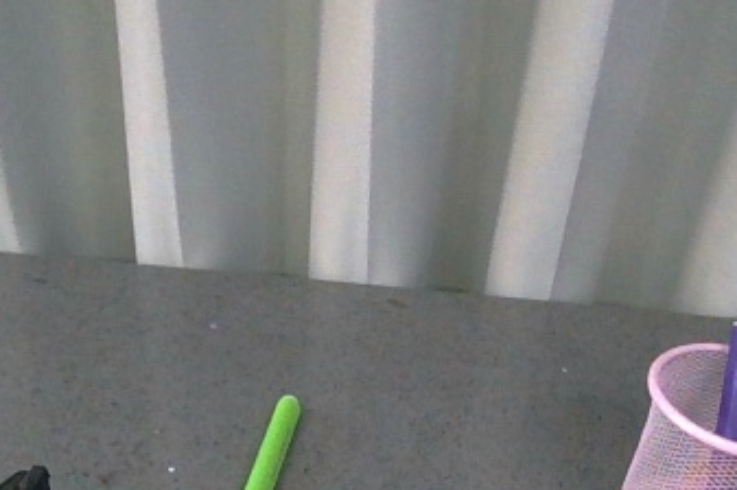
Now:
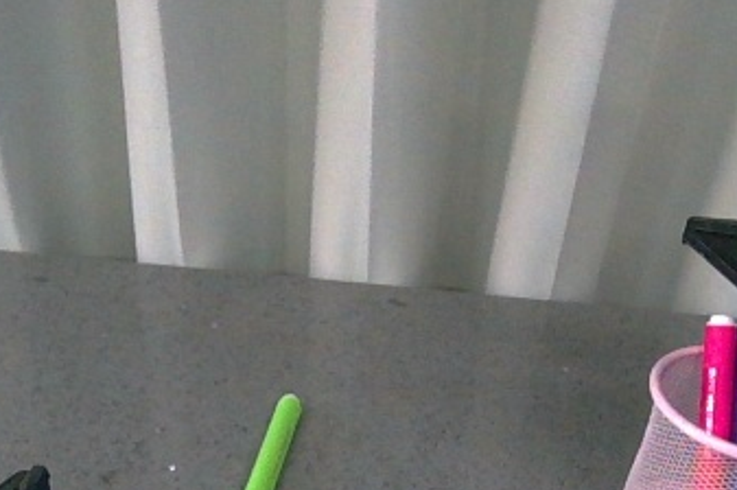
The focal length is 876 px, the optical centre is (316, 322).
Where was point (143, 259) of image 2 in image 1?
[142, 260]
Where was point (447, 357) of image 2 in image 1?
[446, 358]
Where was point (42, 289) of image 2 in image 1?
[42, 291]
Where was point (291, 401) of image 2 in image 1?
[291, 402]
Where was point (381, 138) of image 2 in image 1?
[380, 139]
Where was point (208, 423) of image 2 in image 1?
[208, 424]
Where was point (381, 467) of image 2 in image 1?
[380, 467]
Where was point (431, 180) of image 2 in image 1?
[431, 181]
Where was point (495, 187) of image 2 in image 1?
[494, 187]
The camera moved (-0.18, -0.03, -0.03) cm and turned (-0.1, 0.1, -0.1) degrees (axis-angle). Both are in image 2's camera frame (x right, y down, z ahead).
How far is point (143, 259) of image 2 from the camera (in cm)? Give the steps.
In image 1: (142, 260)
Lens distortion: small
Corrected for the turn = (142, 260) rotated by (0.1, -0.1, 0.1) degrees = (140, 258)
Disparity in x = 140 − 143 = -3 px, too small to triangulate
Depth by eye ≈ 72.8 cm
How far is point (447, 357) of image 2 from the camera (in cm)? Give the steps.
In image 1: (446, 358)
Lens distortion: small
Corrected for the turn = (446, 358) rotated by (0.1, -0.1, 0.1) degrees = (444, 357)
Disparity in x = 444 − 447 = -3 px, too small to triangulate
Depth by eye ≈ 62.4 cm
